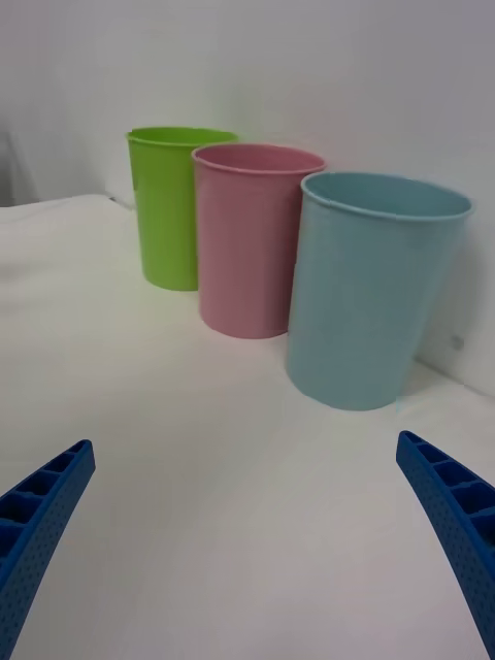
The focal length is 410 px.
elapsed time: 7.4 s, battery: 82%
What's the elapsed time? The elapsed time is 7.4 s.
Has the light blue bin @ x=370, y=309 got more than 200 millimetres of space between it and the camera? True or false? True
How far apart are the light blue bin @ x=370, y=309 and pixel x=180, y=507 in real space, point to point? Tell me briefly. 245 millimetres
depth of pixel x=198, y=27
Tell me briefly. About 614 millimetres.
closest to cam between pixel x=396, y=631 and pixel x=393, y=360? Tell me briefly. The nearer one is pixel x=396, y=631.
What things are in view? Green, pink and light blue bins, blue gripper fingers, white surface, pale wall
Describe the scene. Three tapered bins, in green, pink and light blue, stand in a row on a white surface beside a pale wall. Two dark blue gripper fingers reach in from the lower left and right edges. The surface between the fingers is empty.
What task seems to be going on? Possibly approaching the bins; the gripper is empty
